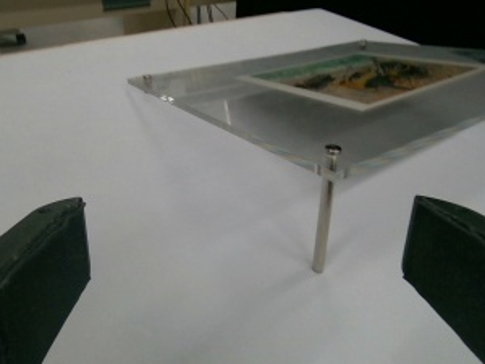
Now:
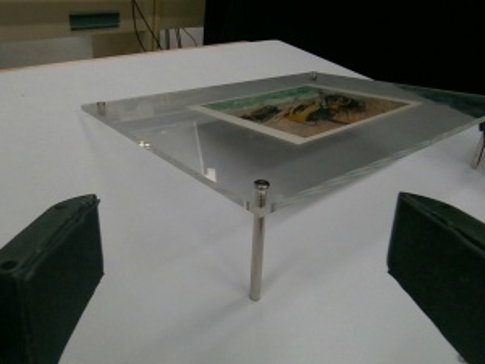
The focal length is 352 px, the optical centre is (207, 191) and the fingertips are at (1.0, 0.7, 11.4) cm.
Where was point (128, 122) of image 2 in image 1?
[176, 94]
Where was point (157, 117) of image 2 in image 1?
[207, 88]
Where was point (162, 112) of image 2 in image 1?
[211, 83]
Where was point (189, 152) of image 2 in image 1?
[247, 122]
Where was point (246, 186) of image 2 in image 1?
[315, 151]
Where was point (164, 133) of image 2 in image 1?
[217, 103]
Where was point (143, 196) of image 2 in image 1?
[196, 168]
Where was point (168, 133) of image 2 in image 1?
[222, 103]
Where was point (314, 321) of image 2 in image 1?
[382, 294]
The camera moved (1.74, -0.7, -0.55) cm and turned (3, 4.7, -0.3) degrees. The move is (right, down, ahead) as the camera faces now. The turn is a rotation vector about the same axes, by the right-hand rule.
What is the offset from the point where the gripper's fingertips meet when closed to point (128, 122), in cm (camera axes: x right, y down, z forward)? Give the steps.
Same point in image 1: (176, 94)
Lens distortion: small
With the camera's turn undone = (176, 94) rotated by (-3, -4.7, 0.3) degrees = (148, 112)
Parallax in x = 148 − 128 = 20 px
Pixels from centre = 148 − 207 = -59 px
Depth = (focal length × move right − pixels from centre × move ahead) / parallax = (352 × 1.74 − (-59) × (-0.55)) / 20 = (612.48 − 32.45) / 20 = 580.03 / 20 = 29.0 cm
Right of the camera = (x − centre x) × depth / focal length = (128 − 207) × 29.0 / 352 = -6.5 cm
Down from the camera = (y − centre y) × depth / focal length = (122 − 191) × 29.0 / 352 = -5.7 cm
From the fingertips = (right, down, depth) − fingertips = (-6.5, -5.7, 29.0) − (1.0, 0.7, 11.4) = (-7.5, -6.4, 17.6) cm
Between the fingers? no
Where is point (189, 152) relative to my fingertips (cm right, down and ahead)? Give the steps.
Same point in image 1: (247, 122)
Lens distortion: small
With the camera's turn undone = (247, 122) rotated by (-3, -4.7, 0.3) degrees = (218, 141)
Parallax in x = 218 − 189 = 29 px
Pixels from centre = 218 − 207 = 11 px
Depth = (focal length × move right − pixels from centre × move ahead) / parallax = (352 × 1.74 − 11 × (-0.55)) / 29 = (612.48 − (-6.05)) / 29 = 618.53 / 29 = 21.3 cm
Right of the camera = (x − centre x) × depth / focal length = (189 − 207) × 21.3 / 352 = -1.1 cm
Down from the camera = (y − centre y) × depth / focal length = (152 − 191) × 21.3 / 352 = -2.4 cm
From the fingertips = (right, down, depth) − fingertips = (-1.1, -2.4, 21.3) − (1.0, 0.7, 11.4) = (-2.1, -3.1, 9.9) cm
Between the fingers? no
